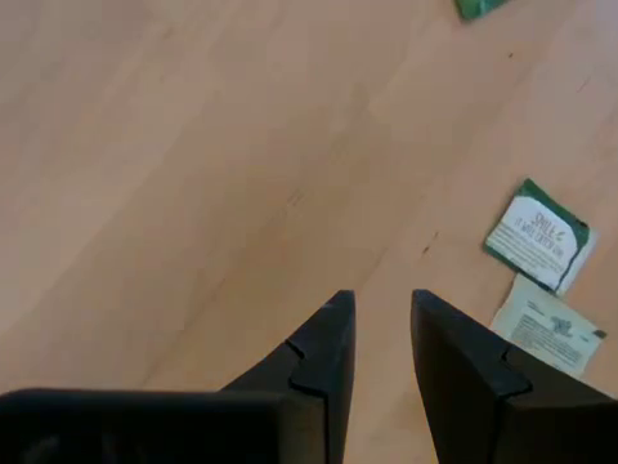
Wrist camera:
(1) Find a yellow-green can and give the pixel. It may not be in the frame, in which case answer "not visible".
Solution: not visible
(2) Need depth of the point at <511, 316> from the camera. Answer in mm.
Solution: 192 mm or so.
(3) Where in the image can you see the table? It may not be in the frame, in which case answer "not visible".
Solution: <110, 154>
